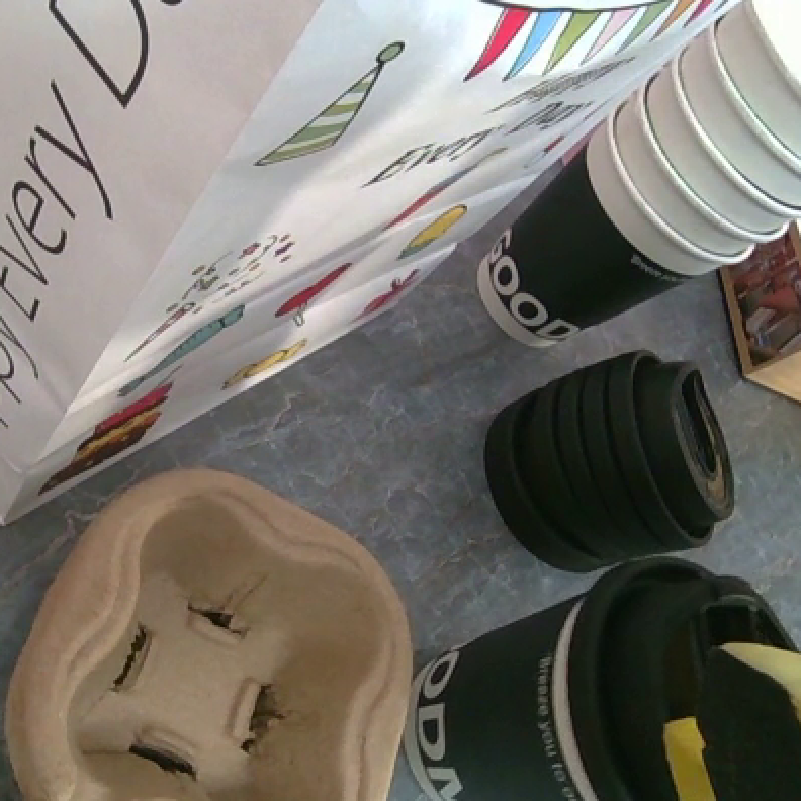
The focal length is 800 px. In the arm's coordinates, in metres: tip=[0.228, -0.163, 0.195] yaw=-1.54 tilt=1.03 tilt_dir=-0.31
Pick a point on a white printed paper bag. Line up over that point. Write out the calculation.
White printed paper bag: at (128, 124)
Going straight down, the gripper lands at: (66, 752)
Error right in the picture ~ -0.029 m (as if seen from straight overhead; perspective puts the point's pixel right of the landing spot)
Error up in the picture ~ 0.077 m
Picture right, in the arm's axes = (cos(yaw), sin(yaw)) = (cos(-1.54), sin(-1.54)) = (0.031, -1.000)
Picture up, in the arm's axes = (-sin(yaw), cos(yaw)) = (1.000, 0.031)
Move = error right * picture right + error up * picture up = -0.029 * (0.031, -1.000) + 0.077 * (1.000, 0.031) = (0.076, 0.031) m
Goal = tip + move = (0.228, -0.163) + (0.076, 0.031) = (0.304, -0.132) m
Length of the move = sqrt(0.076**2 + 0.031**2) = 0.082 m
Lined up to begin with (within 0.02 m)? 0.082 >= 0.02, so no
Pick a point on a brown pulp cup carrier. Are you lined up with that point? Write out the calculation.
Brown pulp cup carrier: at (209, 690)
Going straight down, the gripper lands at: (66, 752)
Error right in the picture ~ 0.052 m
Error up in the picture ~ 0.021 m
Picture right, in the arm's axes = (cos(yaw), sin(yaw)) = (cos(-1.54), sin(-1.54)) = (0.031, -1.000)
Picture up, in the arm's axes = (-sin(yaw), cos(yaw)) = (1.000, 0.031)
Move = error right * picture right + error up * picture up = 0.052 * (0.031, -1.000) + 0.021 * (1.000, 0.031) = (0.023, -0.051) m
Goal = tip + move = (0.228, -0.163) + (0.023, -0.051) = (0.251, -0.214) m
Length of the move = sqrt(0.023**2 + (-0.051)**2) = 0.056 m
Lined up (within 0.02 m)? 0.056 >= 0.02, so no
